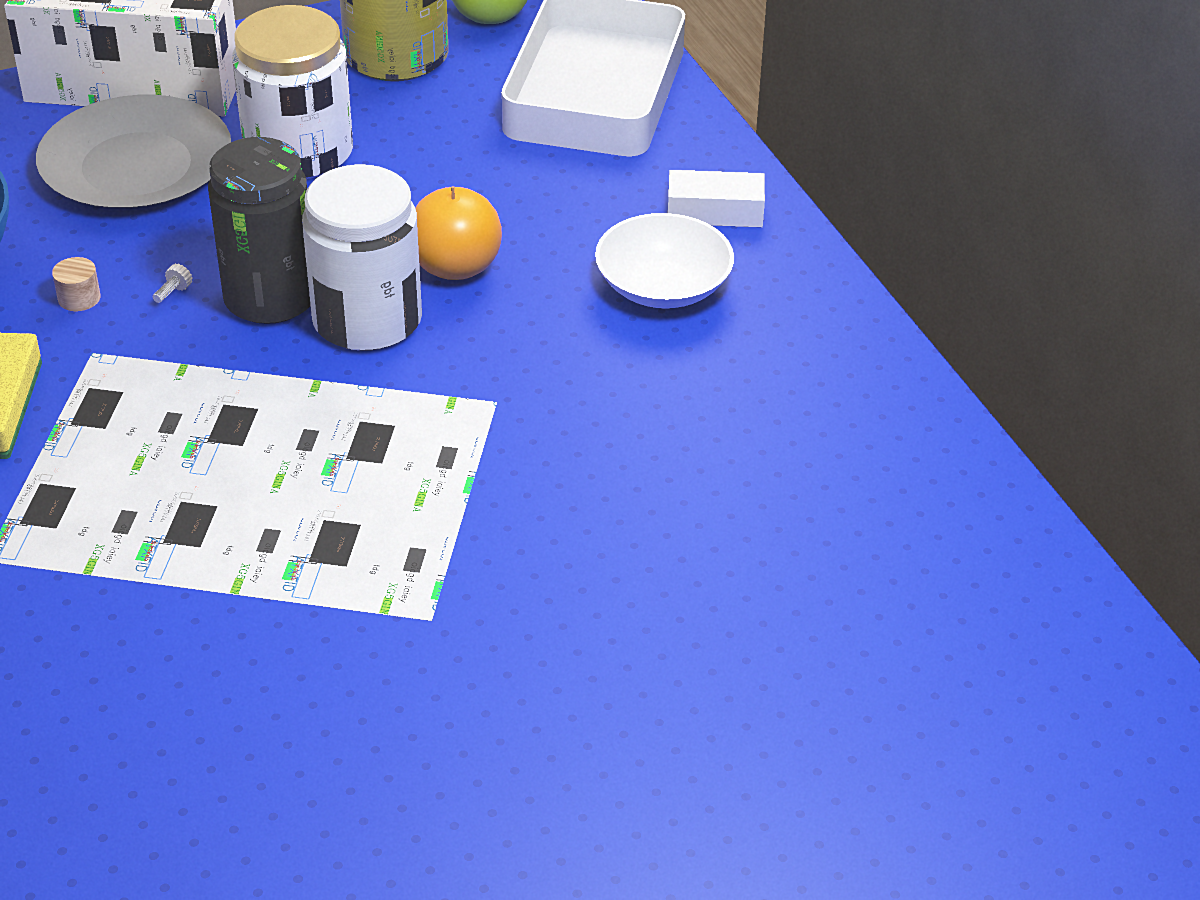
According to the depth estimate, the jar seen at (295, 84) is 162 cm from the camera.
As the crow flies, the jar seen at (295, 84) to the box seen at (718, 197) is 33 cm.
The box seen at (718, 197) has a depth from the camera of 164 cm.
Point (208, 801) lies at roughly 125 cm from the camera.
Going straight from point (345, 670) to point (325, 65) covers 54 cm.
